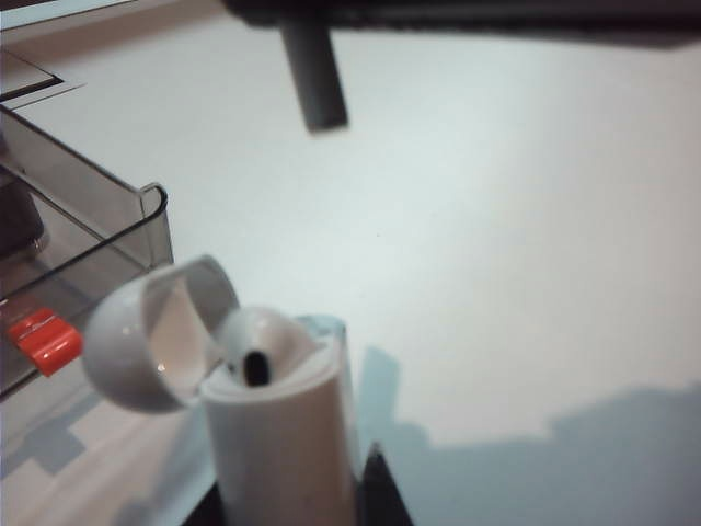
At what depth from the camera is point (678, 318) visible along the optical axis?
0.316 m

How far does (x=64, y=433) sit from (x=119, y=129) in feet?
0.876

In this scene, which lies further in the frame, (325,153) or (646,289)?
(325,153)

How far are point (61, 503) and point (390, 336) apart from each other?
168 millimetres

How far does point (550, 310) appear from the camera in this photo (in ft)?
1.014

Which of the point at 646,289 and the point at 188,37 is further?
the point at 188,37

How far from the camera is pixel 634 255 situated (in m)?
0.359

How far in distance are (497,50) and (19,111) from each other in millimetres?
528

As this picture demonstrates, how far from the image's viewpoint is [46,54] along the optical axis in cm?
48.6

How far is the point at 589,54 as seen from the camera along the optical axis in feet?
2.183

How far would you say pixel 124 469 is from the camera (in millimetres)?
212

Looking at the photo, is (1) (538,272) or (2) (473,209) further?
(2) (473,209)

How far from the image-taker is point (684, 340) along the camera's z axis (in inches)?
11.93

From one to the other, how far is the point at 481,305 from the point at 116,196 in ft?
0.683

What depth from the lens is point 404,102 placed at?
1.641 feet

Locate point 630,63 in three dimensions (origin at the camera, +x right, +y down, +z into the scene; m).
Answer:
(0.356, -0.265, 0.658)

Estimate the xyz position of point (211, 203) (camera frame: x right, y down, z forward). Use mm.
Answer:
(-104, -43, 349)
